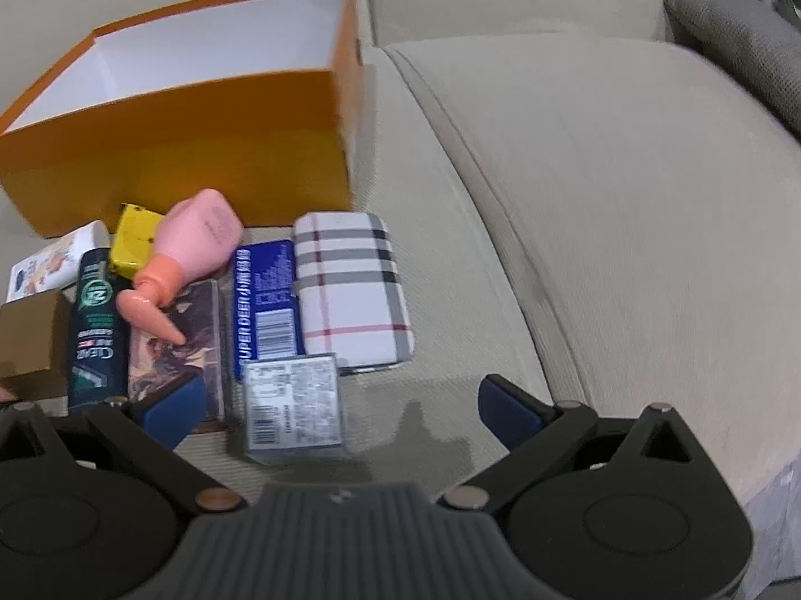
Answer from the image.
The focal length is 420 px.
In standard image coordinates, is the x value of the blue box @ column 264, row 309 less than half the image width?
yes
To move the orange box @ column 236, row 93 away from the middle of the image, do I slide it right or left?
left
